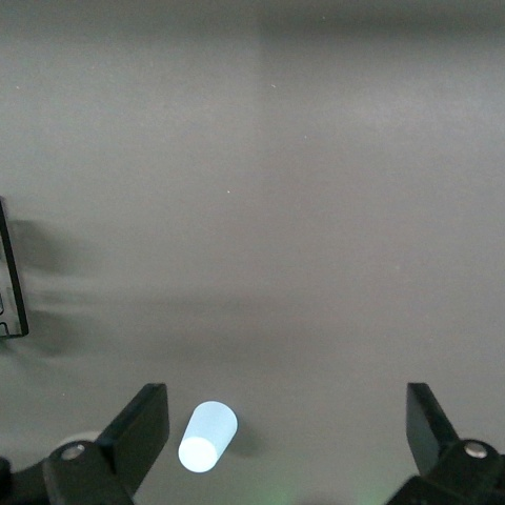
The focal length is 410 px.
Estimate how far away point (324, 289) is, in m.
0.607
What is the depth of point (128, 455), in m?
0.120
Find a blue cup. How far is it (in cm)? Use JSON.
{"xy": [208, 438], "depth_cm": 57.8}
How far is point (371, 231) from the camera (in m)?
0.585
